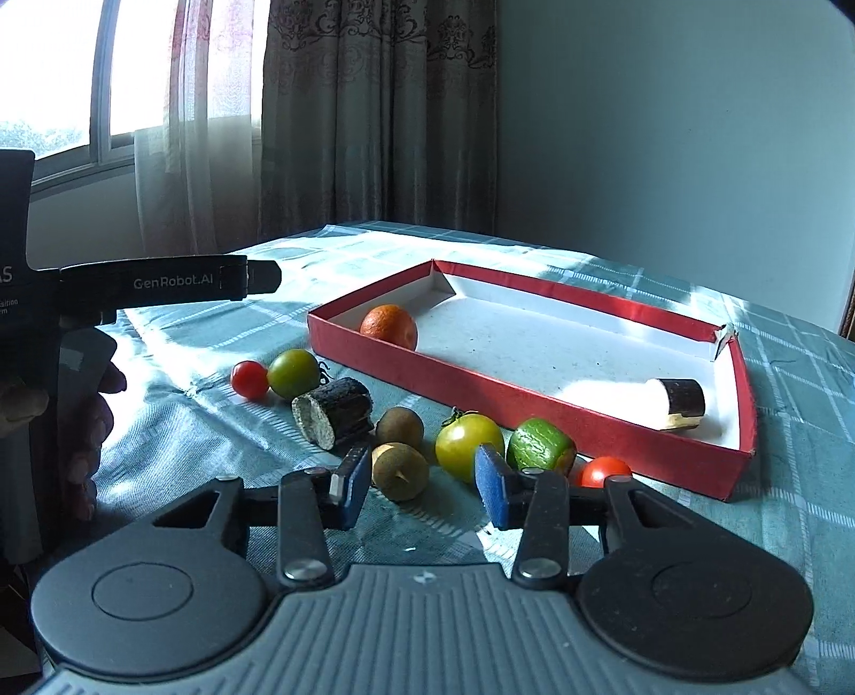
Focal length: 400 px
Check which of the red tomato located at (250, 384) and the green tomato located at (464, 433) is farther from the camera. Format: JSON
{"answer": "red tomato"}
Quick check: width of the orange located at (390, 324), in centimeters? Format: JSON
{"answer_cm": 3.8}
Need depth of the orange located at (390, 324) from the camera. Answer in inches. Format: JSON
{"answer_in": 10.8}
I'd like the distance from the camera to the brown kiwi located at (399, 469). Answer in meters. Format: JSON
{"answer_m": 0.177}
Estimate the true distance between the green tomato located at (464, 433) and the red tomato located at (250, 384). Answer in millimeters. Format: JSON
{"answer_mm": 148}
